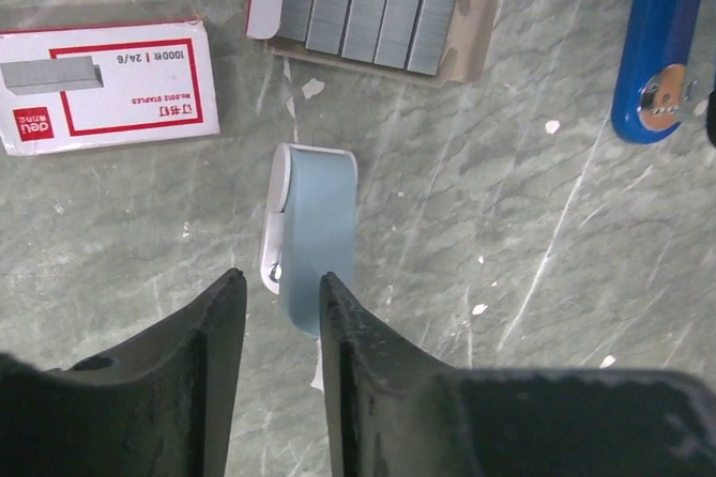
> Teleop check — nudging the hand 0.07 meters forward, would it still be short of the red-and-white box @ (x=149, y=102)? True or false?
false
> For alignment with the red-and-white box @ (x=149, y=102), what lateral step should the arm take? (Unit: m) Use signs: + is left.
0.044
